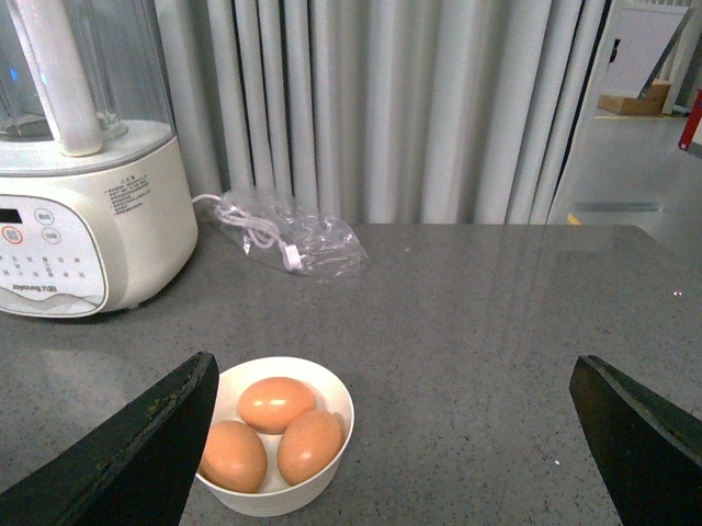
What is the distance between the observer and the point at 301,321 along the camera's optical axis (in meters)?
0.468

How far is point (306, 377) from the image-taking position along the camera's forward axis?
0.346 metres

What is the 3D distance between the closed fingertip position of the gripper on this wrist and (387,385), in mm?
301

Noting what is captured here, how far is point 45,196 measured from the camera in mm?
370

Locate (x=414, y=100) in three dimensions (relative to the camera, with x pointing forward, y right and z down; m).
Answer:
(0.619, 0.088, -0.239)

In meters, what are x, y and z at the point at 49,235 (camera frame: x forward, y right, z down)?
(0.390, -0.272, -0.030)

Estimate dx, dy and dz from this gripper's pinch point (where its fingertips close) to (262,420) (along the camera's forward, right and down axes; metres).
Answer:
(0.219, -0.073, 0.089)

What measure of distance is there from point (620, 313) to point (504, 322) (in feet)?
0.448

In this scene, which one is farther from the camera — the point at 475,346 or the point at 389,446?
the point at 475,346

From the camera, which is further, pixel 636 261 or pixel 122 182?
pixel 636 261

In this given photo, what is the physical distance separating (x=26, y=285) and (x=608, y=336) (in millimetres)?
582

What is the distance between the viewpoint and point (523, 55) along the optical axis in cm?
55.3

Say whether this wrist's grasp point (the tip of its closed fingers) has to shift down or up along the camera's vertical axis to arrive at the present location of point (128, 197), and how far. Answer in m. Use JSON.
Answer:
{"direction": "up", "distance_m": 0.090}

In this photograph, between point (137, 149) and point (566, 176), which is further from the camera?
point (566, 176)

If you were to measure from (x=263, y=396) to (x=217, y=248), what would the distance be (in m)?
0.333

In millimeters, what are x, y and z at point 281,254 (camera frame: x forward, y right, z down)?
(569, -92, -18)

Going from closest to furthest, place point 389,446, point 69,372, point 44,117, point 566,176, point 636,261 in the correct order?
point 389,446
point 69,372
point 44,117
point 636,261
point 566,176

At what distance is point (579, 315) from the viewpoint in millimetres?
480

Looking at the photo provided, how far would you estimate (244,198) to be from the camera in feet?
2.074

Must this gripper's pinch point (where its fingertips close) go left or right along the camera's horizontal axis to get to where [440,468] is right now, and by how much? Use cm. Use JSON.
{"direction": "right", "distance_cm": 5.7}

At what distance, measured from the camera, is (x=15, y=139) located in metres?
0.414

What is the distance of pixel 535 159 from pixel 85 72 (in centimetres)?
56.3

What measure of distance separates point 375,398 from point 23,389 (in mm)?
312

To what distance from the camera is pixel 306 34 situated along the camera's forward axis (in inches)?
20.99

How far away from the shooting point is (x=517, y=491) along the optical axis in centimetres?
30.1

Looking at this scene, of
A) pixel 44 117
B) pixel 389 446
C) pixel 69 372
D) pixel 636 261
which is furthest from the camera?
pixel 636 261

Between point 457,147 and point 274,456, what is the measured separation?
0.484 metres
